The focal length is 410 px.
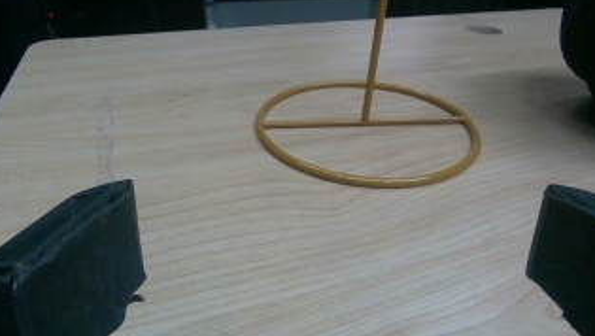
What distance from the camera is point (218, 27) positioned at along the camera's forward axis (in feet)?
5.77

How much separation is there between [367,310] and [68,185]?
179 millimetres

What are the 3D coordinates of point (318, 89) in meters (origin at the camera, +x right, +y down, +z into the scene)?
(0.018, -0.068, 0.363)

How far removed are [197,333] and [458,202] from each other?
0.509ft

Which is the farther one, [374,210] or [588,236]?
[374,210]

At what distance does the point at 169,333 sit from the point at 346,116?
8.45 inches

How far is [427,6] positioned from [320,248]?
2.62m

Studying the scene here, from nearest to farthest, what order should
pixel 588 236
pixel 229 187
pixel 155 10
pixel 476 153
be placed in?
1. pixel 588 236
2. pixel 229 187
3. pixel 476 153
4. pixel 155 10

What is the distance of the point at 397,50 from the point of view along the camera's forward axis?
0.47 m

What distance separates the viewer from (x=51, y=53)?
0.43m

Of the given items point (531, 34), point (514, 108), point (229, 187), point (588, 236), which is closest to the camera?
point (588, 236)

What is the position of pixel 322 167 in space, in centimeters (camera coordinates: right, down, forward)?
(1.5, 0.0, 25.6)

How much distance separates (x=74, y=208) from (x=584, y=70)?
0.33 metres

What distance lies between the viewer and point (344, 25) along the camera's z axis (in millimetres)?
564

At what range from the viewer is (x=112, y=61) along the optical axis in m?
0.42

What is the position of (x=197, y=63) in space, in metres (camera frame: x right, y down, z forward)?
(-0.101, -0.106, 0.419)

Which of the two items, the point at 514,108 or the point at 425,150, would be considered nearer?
the point at 425,150

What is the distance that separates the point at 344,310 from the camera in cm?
16.5

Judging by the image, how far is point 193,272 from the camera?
180 mm

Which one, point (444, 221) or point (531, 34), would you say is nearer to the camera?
point (444, 221)

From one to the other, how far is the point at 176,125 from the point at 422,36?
1.182 feet

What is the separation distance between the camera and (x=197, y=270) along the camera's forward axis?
18.1 cm

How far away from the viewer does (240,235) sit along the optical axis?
202 millimetres
